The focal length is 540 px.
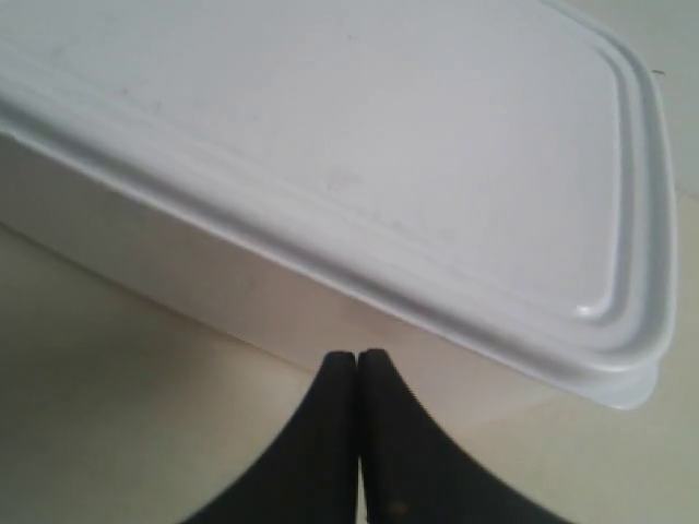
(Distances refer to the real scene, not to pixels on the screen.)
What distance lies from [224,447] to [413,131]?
0.10m

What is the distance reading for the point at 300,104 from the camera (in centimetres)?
13.4

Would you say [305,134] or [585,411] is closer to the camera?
[305,134]

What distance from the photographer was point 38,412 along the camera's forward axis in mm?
143

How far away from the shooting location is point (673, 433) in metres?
0.20

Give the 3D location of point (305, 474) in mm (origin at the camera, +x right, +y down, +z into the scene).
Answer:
(-6, 31, 72)

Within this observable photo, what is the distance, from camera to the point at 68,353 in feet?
0.50

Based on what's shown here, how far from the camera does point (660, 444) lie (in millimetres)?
197

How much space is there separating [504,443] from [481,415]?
0.01 m

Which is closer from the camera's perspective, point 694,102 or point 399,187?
point 399,187

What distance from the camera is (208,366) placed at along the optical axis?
0.16 m

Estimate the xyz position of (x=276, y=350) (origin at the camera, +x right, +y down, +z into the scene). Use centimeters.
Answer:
(-2.2, 3.5, 17.0)

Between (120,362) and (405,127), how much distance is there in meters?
0.10

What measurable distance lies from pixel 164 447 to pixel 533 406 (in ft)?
0.40

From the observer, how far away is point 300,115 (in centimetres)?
13.2

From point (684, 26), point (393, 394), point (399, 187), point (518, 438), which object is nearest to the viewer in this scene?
point (393, 394)

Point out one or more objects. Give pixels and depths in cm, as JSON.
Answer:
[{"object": "container", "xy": [328, 142], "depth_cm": 12.9}]

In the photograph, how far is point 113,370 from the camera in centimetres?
15.4
